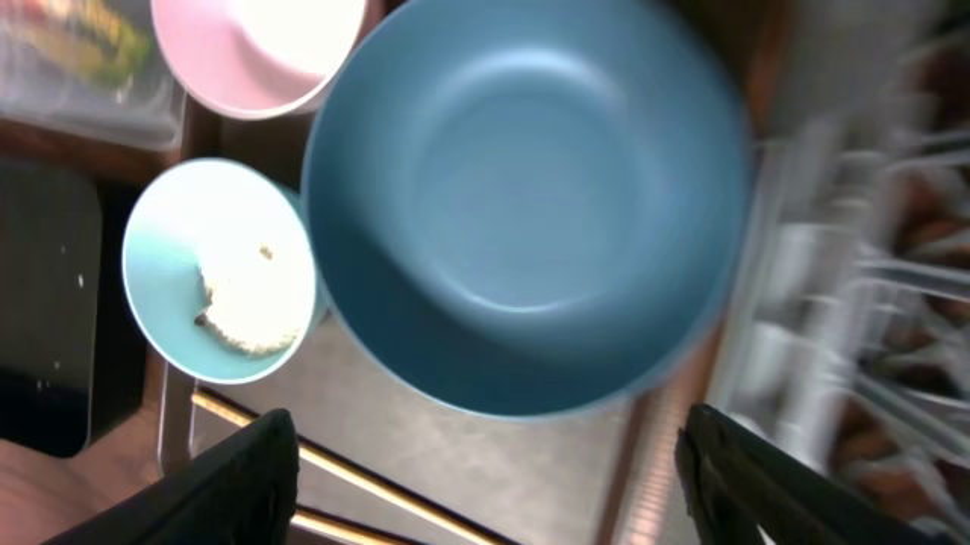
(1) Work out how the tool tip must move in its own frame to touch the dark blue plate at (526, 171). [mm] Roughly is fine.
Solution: right by 23 millimetres; up by 10 millimetres; forward by 190 millimetres
